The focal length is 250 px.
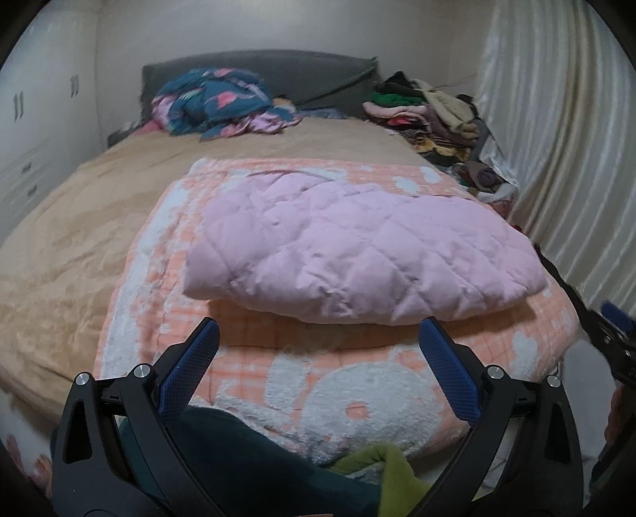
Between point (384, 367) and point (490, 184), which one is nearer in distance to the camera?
point (384, 367)

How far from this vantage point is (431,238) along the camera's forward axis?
316 mm

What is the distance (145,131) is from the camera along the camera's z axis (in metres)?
1.33

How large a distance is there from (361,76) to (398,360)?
2258mm

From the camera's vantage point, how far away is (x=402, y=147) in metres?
1.20

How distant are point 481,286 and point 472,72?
7.920 ft

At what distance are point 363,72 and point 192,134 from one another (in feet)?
5.10

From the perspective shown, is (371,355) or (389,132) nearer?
(371,355)

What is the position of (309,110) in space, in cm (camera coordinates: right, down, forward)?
(-6.7, -119.6, 181.7)

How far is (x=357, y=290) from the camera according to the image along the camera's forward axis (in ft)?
0.83

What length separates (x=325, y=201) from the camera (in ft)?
1.12

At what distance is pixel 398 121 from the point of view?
62.06 inches

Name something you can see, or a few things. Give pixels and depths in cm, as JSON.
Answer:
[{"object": "orange-and-white blanket", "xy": [357, 397], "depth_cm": 24.6}, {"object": "grey headboard", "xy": [310, 75], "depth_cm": 170.6}, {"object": "crumpled blue-and-pink garment", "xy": [214, 99], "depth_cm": 103.8}, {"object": "pink quilted jacket", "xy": [357, 247], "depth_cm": 27.6}]

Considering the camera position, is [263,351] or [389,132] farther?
[389,132]

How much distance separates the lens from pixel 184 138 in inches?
42.83

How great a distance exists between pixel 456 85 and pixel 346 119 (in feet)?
4.10

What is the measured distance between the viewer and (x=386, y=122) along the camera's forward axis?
5.465ft

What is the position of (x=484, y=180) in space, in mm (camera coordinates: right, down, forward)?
(1186, -515, 1389)
